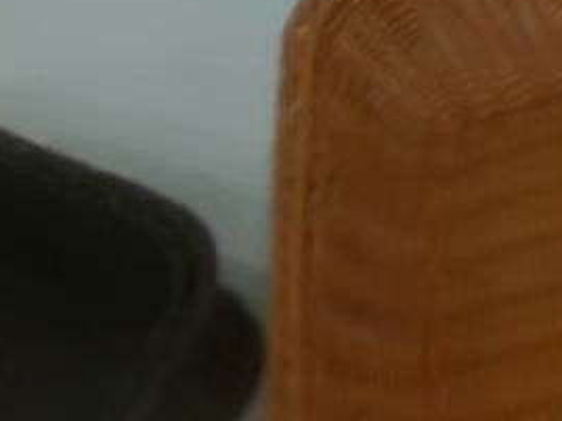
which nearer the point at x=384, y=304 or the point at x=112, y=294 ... The point at x=384, y=304
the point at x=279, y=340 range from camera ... 52 cm
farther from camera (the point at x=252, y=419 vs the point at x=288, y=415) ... The point at x=252, y=419
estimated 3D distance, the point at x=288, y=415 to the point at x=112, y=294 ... 19 cm
